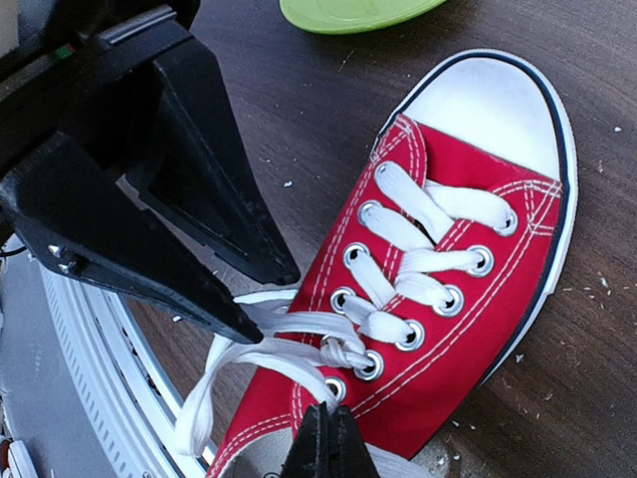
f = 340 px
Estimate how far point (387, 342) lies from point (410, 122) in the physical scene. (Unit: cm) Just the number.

7.9

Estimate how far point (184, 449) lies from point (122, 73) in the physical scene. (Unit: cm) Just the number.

11.5

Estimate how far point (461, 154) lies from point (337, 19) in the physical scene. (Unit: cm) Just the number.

15.0

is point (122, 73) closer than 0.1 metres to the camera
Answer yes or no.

Yes

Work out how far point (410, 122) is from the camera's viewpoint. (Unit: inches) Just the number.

4.7

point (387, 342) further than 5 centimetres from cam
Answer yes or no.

Yes

